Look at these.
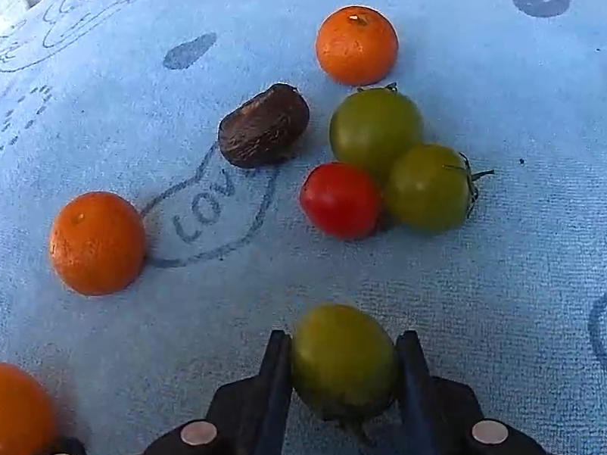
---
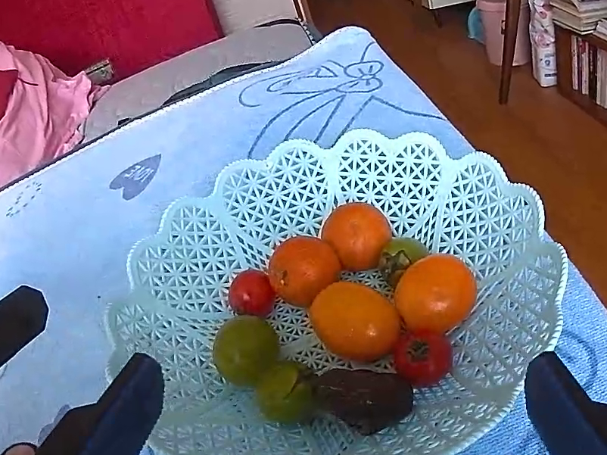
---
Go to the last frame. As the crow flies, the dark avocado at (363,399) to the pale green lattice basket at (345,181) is 154 millimeters.
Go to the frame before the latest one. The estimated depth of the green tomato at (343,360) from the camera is 107 millimeters.
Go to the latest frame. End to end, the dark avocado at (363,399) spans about 41 millimeters.
